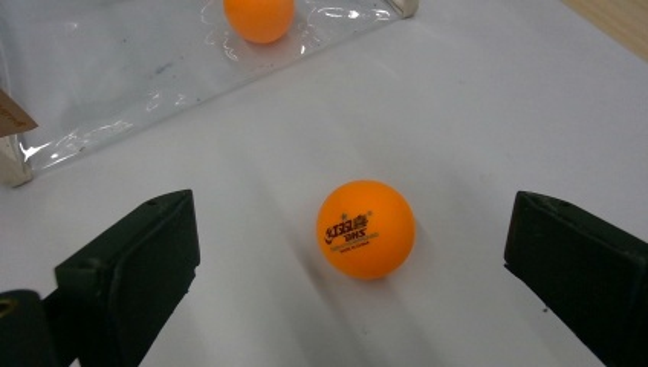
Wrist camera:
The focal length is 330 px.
Measured in 3D, the distance from the loose ball at 366,228 to point 295,182 is fifty-nine millimetres.
When the loose ball at 366,228 and point 31,165 are compared by camera distance, the farther is point 31,165.
The distance from the camera to point 436,104 is one hundred eighty-eight millimetres.
Looking through the camera, point 187,55 is about two hundred one millimetres away.
In this image, the depth of point 269,69 is roughly one hundred ninety-seven millimetres.
